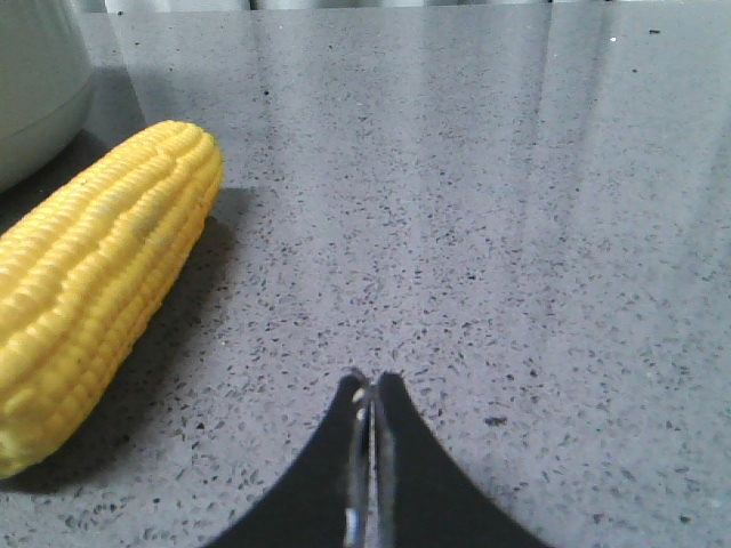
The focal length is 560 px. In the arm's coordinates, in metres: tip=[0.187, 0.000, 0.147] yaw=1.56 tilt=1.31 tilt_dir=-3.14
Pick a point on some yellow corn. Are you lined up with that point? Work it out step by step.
Yellow corn: at (93, 262)
Going straight down, the gripper lands at: (383, 517)
Offset right in the picture ≈ -0.078 m
Offset up in the picture ≈ 0.053 m
Picture right, in the arm's axes = (cos(yaw), sin(yaw)) = (cos(1.56), sin(1.56)) = (0.011, 1.000)
Picture up, in the arm's axes = (-sin(yaw), cos(yaw)) = (-1.000, 0.011)
Move = offset right * picture right + offset up * picture up = -0.078 * (0.011, 1.000) + 0.053 * (-1.000, 0.011) = (-0.054, -0.077) m
New position = tip + move = (0.187, 0.000) + (-0.054, -0.077) = (0.133, -0.077) m
Length of the move = sqrt((-0.054)^2 + (-0.077)^2) = 0.094 m
Lined up (within 0.02 m)? 0.094 >= 0.02, so no
